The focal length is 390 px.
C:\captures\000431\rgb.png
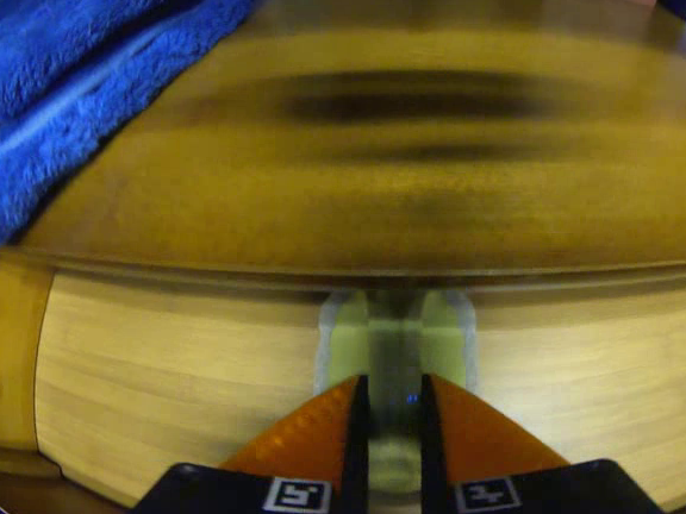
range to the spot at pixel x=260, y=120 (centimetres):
11.6
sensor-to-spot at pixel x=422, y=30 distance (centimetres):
13.0
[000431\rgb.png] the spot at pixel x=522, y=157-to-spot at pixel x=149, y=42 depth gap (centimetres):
2.4
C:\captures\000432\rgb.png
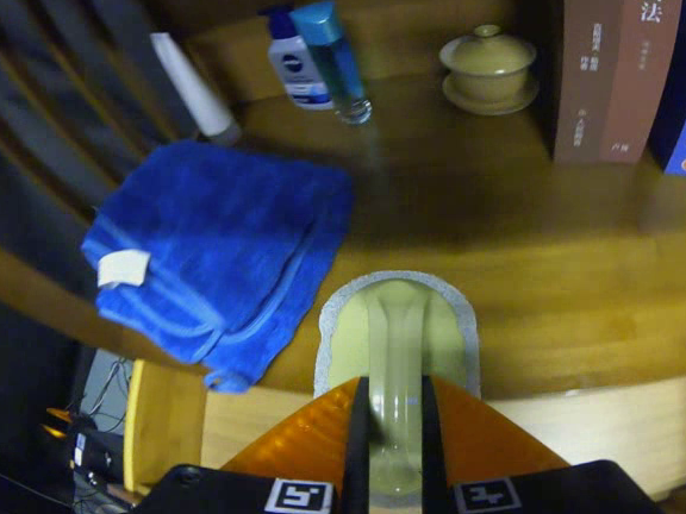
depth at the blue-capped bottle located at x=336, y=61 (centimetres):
27.7
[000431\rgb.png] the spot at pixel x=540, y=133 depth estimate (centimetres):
9.7
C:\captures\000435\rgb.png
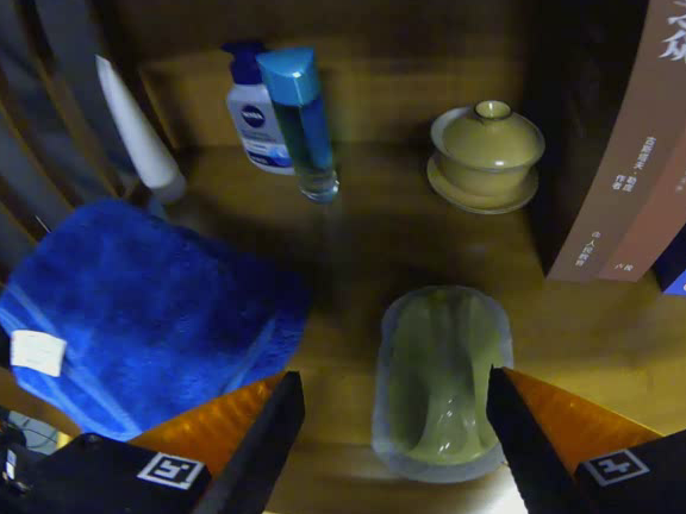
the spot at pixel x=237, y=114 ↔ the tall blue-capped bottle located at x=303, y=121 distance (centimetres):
8.1
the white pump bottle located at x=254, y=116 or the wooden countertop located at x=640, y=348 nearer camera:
wooden countertop
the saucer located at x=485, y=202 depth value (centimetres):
26.1
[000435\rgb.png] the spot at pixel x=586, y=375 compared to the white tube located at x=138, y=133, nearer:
spot at pixel x=586, y=375
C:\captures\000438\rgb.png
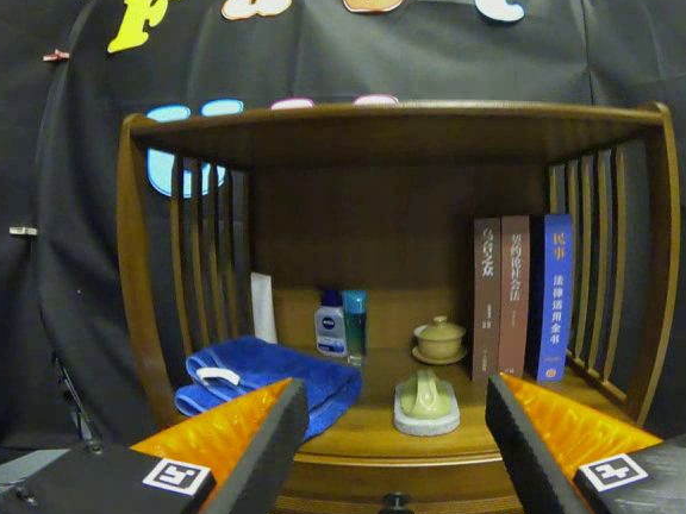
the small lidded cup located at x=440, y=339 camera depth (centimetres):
56.0
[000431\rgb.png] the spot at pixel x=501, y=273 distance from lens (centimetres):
8.2
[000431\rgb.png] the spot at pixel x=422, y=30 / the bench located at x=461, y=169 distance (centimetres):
8.6
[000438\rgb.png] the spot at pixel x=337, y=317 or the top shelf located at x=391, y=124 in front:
top shelf located at x=391, y=124
